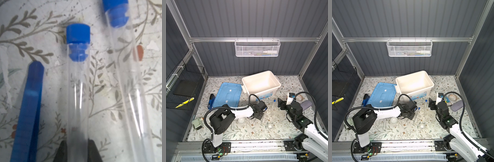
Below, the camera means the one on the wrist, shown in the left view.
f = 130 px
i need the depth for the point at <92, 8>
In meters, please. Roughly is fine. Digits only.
0.09

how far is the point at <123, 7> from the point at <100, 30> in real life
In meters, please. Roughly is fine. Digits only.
0.02

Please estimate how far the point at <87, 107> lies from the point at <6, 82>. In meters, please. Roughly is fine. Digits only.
0.06

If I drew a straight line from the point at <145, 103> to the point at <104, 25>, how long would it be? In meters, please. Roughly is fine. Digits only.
0.06

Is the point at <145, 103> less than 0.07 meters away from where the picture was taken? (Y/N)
N.

